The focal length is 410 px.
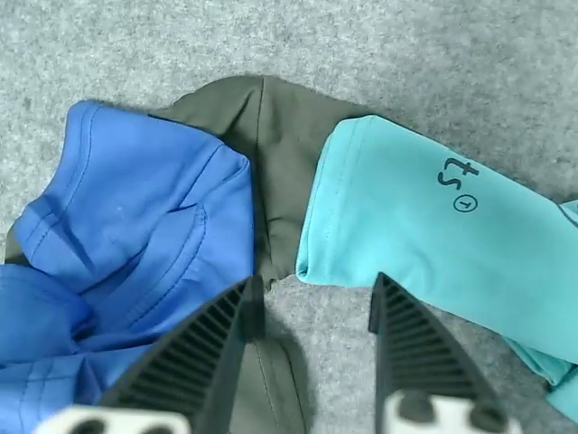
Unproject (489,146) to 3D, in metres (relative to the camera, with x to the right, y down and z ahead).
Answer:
(0.117, -0.037, 0.232)

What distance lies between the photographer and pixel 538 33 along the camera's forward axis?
0.218 m

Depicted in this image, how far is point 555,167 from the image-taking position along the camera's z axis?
231 millimetres

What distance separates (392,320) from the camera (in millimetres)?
103

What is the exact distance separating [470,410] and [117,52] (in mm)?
237

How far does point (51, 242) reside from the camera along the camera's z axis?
0.746 ft

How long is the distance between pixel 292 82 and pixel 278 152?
3.9cm

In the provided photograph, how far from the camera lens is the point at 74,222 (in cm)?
22.8

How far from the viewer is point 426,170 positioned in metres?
0.206

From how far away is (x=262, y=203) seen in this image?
234 millimetres

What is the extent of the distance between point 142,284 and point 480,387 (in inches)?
7.53

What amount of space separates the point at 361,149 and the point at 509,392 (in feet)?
0.619

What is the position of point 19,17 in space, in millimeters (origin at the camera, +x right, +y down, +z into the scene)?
(-144, -108, 226)

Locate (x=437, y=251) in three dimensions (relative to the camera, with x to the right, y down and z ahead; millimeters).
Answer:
(80, 19, 210)

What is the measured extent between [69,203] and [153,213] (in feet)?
0.153

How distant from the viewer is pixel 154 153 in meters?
0.216

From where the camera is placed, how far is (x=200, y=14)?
0.743 ft

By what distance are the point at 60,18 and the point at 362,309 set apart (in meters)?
0.238
